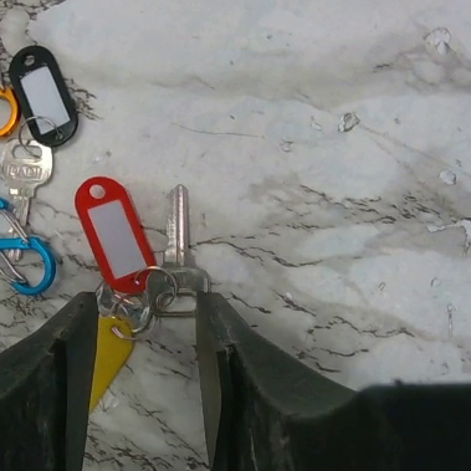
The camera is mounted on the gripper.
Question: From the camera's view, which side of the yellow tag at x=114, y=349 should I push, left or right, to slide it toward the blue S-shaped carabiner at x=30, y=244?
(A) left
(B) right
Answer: B

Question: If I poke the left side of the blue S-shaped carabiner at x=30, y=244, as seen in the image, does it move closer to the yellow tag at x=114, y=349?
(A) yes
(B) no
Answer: A

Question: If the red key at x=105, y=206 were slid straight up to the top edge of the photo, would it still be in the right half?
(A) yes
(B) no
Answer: B

